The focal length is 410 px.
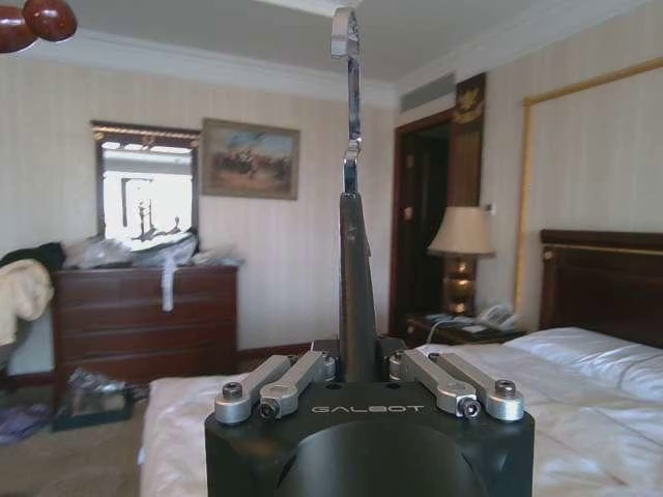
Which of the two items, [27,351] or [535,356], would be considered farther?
[27,351]

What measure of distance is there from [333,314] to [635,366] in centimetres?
255.5

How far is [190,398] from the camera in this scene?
1.35 m

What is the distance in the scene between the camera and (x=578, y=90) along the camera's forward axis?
2225mm

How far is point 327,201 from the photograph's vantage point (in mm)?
3754

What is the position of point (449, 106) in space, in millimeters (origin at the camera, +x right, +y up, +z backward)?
(904, 1172, -3210)

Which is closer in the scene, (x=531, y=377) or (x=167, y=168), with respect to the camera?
(x=531, y=377)

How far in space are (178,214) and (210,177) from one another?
1.300 ft

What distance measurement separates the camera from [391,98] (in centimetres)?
389.2

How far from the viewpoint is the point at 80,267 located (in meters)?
2.63

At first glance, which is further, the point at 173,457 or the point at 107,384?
the point at 107,384

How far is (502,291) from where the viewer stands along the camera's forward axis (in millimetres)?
2738

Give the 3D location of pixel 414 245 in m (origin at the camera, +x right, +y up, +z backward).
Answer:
(0.787, 0.085, -4.000)

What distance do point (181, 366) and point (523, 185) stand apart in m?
2.60

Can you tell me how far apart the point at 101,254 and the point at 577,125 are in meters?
2.99

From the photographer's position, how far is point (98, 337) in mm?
2657

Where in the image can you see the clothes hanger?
[354, 112]

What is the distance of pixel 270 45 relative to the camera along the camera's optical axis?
304.6 cm
